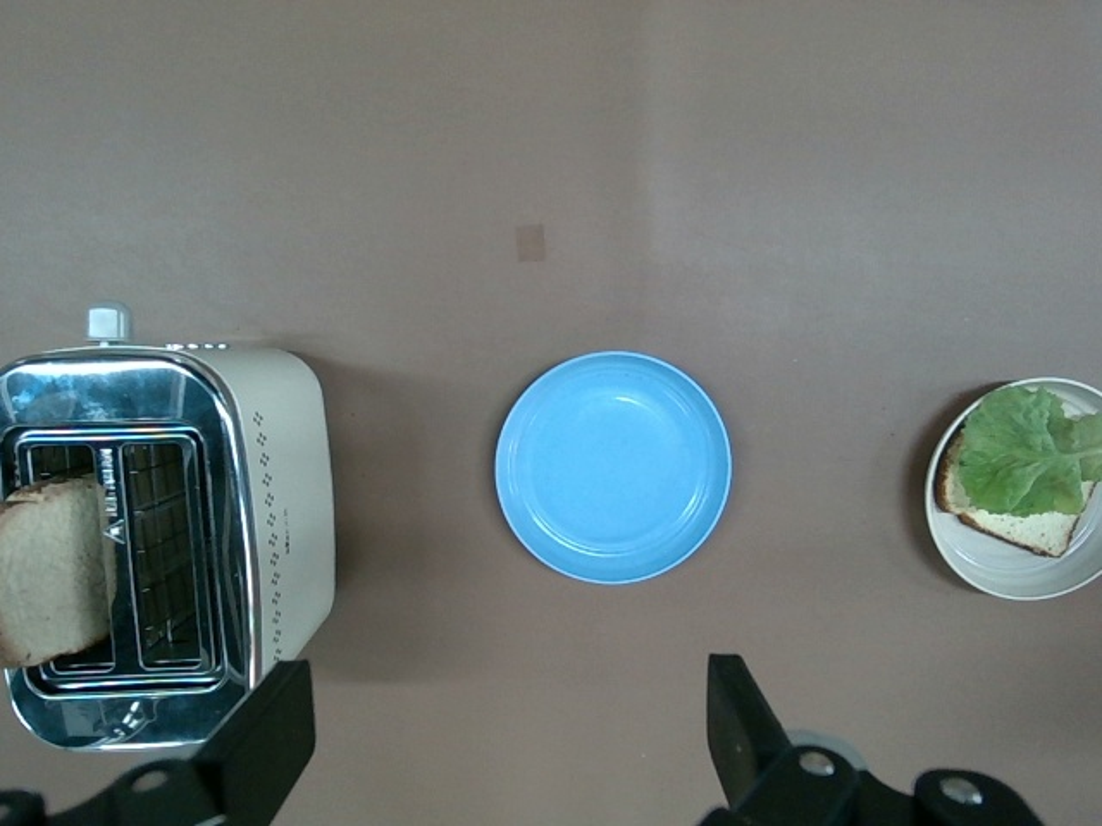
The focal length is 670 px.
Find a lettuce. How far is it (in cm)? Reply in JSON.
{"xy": [1027, 456], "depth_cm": 56.1}
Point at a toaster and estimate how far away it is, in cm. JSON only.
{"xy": [200, 439], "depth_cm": 38.9}
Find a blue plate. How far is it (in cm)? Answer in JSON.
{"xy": [613, 448], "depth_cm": 57.4}
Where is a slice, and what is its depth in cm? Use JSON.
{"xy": [55, 572], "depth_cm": 38.1}
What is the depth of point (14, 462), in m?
0.386
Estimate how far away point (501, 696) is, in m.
0.604
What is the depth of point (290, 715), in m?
0.137
